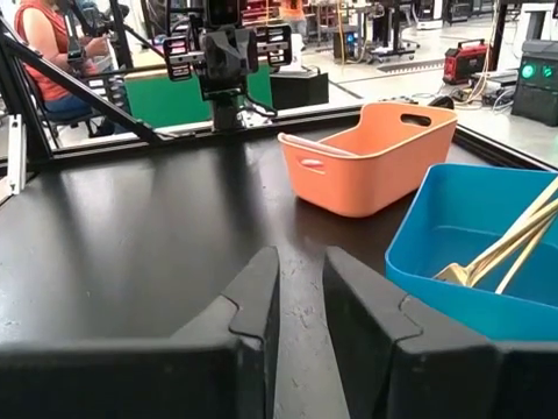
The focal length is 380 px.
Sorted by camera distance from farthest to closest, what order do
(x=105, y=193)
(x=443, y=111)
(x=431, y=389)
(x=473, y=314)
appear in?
1. (x=105, y=193)
2. (x=443, y=111)
3. (x=473, y=314)
4. (x=431, y=389)

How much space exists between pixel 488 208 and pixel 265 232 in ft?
0.729

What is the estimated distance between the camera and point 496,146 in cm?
54.8

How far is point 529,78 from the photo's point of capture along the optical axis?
3.344 m

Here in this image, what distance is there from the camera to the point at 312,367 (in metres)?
0.257

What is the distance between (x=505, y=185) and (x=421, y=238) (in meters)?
0.091

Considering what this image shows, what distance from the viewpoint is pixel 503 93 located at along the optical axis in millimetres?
3797

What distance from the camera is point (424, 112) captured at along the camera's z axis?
0.518 m

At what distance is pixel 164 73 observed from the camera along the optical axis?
191.9cm

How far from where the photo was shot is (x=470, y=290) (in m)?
0.220

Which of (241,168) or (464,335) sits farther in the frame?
(241,168)

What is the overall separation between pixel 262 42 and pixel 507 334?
0.474 meters

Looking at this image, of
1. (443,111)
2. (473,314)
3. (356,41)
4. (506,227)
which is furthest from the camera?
(356,41)

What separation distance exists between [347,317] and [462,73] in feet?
16.207

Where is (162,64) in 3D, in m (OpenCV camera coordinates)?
(-0.638, -0.788, 2.026)

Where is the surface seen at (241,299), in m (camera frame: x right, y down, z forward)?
(-0.007, 0.017, 0.073)

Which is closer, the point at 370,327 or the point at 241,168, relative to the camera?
the point at 370,327

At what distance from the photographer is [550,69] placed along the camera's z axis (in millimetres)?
3162

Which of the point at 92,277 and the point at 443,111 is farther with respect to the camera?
the point at 443,111

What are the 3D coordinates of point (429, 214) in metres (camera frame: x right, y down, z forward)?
(0.150, 0.005, 0.386)

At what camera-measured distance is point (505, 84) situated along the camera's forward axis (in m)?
3.844

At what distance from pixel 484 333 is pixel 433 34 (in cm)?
567.4

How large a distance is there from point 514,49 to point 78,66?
4.141m
